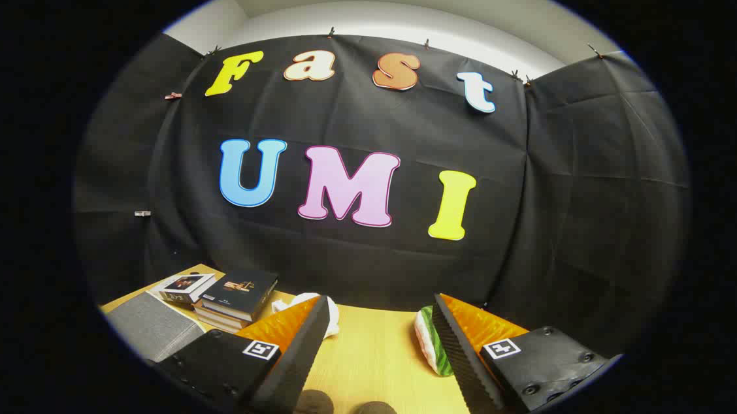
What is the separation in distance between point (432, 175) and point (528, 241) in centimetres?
59.7

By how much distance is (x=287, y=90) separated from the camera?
0.775m

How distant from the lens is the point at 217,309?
1.328 ft

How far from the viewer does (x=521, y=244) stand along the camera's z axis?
0.823 metres

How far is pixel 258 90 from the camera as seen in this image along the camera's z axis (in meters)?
0.765

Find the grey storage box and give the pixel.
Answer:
[151,330]

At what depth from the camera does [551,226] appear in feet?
2.269

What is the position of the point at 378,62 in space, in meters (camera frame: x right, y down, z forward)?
(0.029, -0.769, 0.776)

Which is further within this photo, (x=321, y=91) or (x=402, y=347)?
(x=321, y=91)

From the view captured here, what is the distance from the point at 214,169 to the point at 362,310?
0.940 metres

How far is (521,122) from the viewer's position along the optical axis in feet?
2.760

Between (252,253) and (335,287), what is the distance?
0.404 metres

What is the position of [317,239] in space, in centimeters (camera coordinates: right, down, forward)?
(-20.5, 14.8, 83.9)

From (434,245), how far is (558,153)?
2.595 feet

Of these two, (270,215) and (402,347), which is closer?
(402,347)

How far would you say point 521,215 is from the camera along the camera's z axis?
0.852 m

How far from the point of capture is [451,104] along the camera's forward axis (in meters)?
0.817
